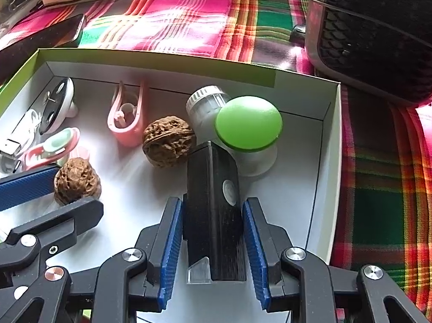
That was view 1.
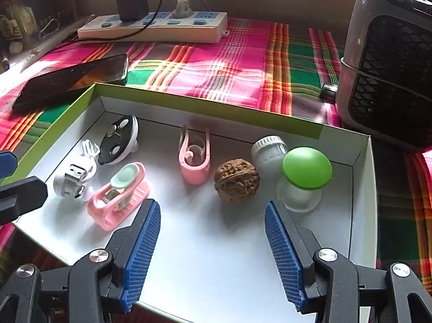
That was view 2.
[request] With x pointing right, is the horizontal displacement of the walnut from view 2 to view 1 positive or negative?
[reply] negative
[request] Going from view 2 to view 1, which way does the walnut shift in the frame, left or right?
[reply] left
